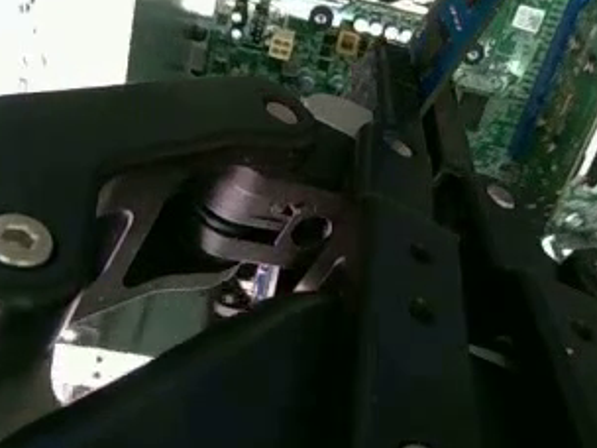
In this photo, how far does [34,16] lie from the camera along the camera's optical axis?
217 millimetres

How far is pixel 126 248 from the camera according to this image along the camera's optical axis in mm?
102

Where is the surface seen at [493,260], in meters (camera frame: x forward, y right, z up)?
(0.110, 0.028, -0.005)

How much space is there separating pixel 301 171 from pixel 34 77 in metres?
0.14

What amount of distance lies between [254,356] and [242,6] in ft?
0.98

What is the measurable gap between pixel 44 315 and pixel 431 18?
0.380 feet

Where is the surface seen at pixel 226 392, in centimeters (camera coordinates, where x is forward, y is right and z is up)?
(7.6, -0.7, -1.6)

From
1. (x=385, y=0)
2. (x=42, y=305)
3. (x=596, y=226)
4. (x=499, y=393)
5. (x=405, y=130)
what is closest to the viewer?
(x=42, y=305)

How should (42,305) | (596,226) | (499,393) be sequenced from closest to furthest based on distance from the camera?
(42,305), (499,393), (596,226)

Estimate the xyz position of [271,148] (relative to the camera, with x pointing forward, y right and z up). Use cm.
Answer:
(10.9, -0.4, 1.1)

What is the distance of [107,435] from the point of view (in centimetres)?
6.7

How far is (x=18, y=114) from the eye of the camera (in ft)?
0.30

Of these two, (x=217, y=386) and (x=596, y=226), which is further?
(x=596, y=226)

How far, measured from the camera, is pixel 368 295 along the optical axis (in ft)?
0.28

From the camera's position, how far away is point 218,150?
103mm

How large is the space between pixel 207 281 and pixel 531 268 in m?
0.05

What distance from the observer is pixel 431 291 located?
0.296 ft

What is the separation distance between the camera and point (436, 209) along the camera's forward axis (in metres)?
0.13

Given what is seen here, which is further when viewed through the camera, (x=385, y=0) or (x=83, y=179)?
(x=385, y=0)

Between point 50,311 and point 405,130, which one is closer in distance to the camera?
point 50,311

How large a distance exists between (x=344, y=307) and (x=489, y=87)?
1.006ft

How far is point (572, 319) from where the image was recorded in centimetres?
9.7
